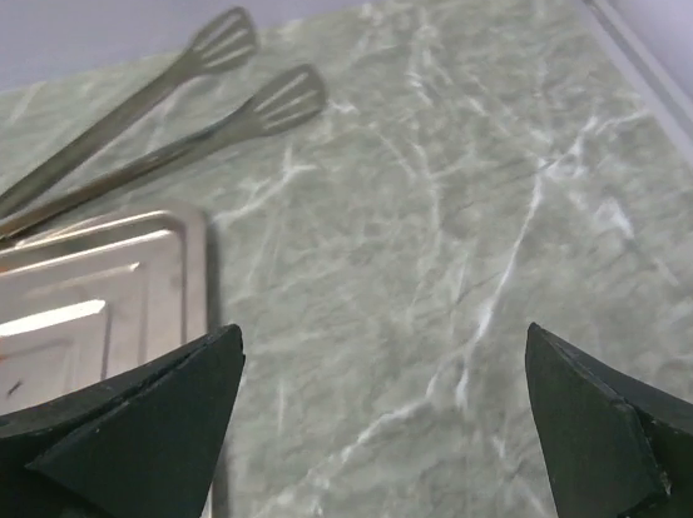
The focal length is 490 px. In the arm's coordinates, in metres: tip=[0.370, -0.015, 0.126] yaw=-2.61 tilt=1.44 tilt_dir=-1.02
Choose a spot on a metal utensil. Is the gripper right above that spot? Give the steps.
Metal utensil: pixel (226, 43)
Going straight down, the gripper lands at: (421, 436)
Gap right in the picture ≈ -0.172 m
Gap up in the picture ≈ 0.356 m
Picture right, in the arm's axes = (cos(yaw), sin(yaw)) = (cos(-2.61), sin(-2.61)) = (-0.862, -0.507)
Picture up, in the arm's axes = (-sin(yaw), cos(yaw)) = (0.507, -0.862)
Move = gap right × picture right + gap up × picture up = -0.172 × (-0.862, -0.507) + 0.356 × (0.507, -0.862) = (0.329, -0.220) m
New position = tip + move = (0.370, -0.015) + (0.329, -0.220) = (0.699, -0.235) m
Distance to move = √(0.329² + (-0.220)²) = 0.396 m
Lined up (within 0.02 m)? 0.396 ≥ 0.02, so no
